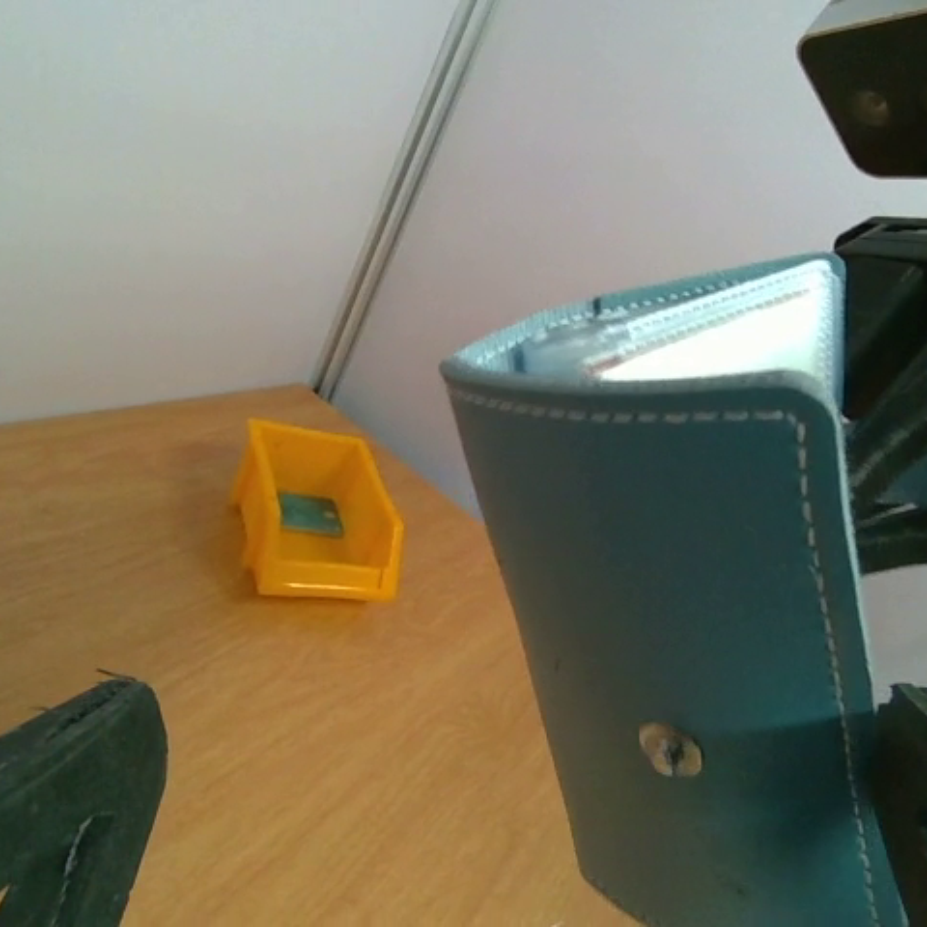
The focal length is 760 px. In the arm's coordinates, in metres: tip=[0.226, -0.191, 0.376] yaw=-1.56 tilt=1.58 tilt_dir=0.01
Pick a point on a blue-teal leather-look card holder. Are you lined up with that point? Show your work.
Blue-teal leather-look card holder: pixel (663, 497)
Where the gripper would land if lowered vertically: (514, 725)
Offset right in the picture ≈ 0.000 m
Offset up in the picture ≈ -0.001 m
Picture right, in the arm's axes = (cos(yaw), sin(yaw)) = (cos(-1.56), sin(-1.56)) = (0.011, -1.000)
Picture up, in the arm's axes = (-sin(yaw), cos(yaw)) = (1.000, 0.011)
Move = offset right × picture right + offset up × picture up = 0.000 × (0.011, -1.000) + (-0.001) × (1.000, 0.011) = (-0.001, 0.000) m
New position = tip + move = (0.226, -0.191) + (-0.001, 0.000) = (0.225, -0.191) m
Distance to move = √((-0.001)² + 0.000²) = 0.001 m
Lined up (within 0.02 m)? 0.001 < 0.02, so yes
